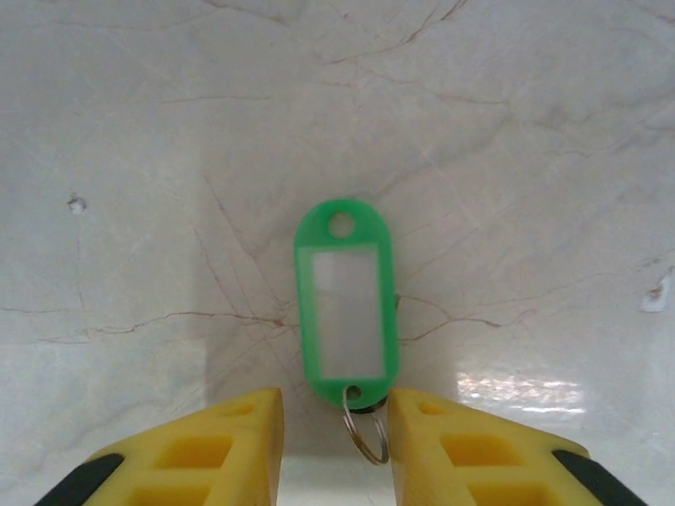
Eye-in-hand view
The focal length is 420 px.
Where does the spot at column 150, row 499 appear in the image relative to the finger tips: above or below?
Below
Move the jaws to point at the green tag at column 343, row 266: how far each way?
Right: 0.1 inches; up: 1.1 inches
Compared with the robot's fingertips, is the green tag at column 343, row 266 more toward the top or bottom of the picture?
Top
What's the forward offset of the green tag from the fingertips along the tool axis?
0.7 inches
